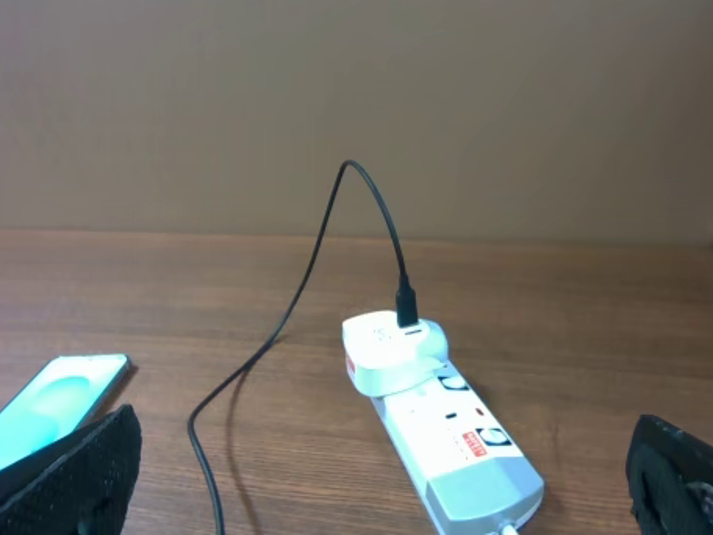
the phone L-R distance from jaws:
24.5 cm left
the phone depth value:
37.0 cm
